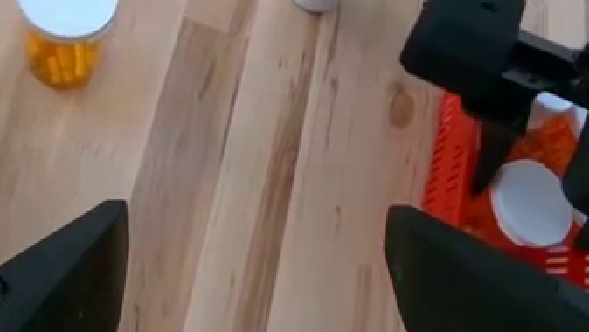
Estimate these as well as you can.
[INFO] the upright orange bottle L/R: left
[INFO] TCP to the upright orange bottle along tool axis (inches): 6.3
